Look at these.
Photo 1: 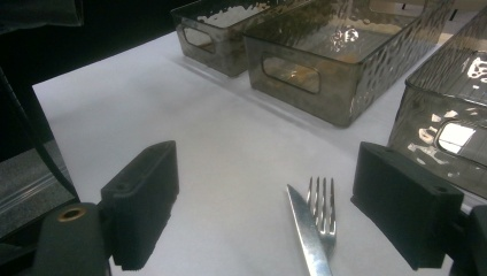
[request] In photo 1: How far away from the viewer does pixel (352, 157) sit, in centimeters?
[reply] About 24.1 cm.
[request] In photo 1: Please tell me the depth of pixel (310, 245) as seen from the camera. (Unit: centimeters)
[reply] I'd estimate 18.1 cm.
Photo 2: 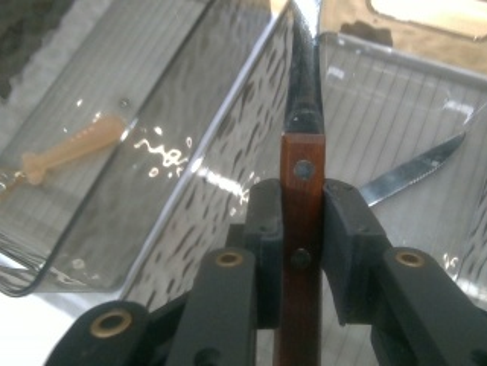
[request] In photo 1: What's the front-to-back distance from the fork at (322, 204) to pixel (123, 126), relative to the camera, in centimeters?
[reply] About 12.0 cm.
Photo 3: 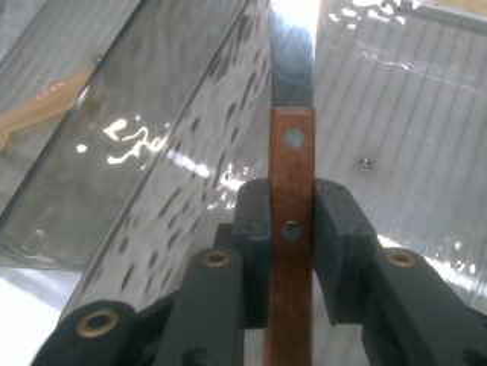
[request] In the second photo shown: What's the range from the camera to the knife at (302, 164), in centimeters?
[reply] Depth: 8.5 cm.
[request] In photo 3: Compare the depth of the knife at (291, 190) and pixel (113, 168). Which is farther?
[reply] Pixel (113, 168) is further.
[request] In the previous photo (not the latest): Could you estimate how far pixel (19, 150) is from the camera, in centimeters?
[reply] 27.8 cm or so.
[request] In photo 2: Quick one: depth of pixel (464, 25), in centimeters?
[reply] 20.4 cm, roughly.
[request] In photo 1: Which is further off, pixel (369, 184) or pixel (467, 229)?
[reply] Pixel (369, 184) sits farther back.
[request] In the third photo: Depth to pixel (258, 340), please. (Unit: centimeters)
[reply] Estimated at 17.0 cm.
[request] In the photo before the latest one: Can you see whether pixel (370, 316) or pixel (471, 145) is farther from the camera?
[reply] Pixel (471, 145).
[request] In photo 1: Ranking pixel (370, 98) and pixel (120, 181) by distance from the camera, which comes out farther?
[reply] Looks like pixel (370, 98).
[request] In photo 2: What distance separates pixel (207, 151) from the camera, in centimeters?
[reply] 16.5 cm from the camera.
